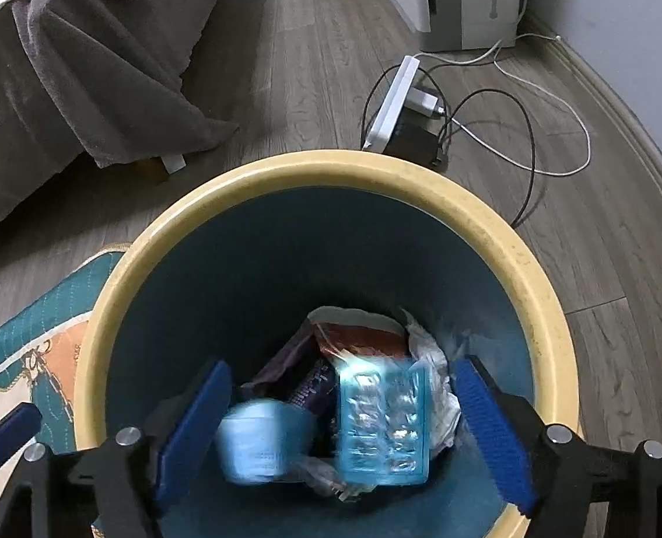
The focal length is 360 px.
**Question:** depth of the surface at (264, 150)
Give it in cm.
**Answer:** 60.4 centimeters

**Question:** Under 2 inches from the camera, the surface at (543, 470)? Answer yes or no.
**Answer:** no

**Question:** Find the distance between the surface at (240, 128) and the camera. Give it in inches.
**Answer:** 25.6 inches

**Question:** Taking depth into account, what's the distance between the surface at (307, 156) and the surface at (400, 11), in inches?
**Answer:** 31.5 inches

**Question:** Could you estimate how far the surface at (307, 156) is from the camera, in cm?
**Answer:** 19.8 centimeters

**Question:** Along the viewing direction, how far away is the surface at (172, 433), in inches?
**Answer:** 2.9 inches

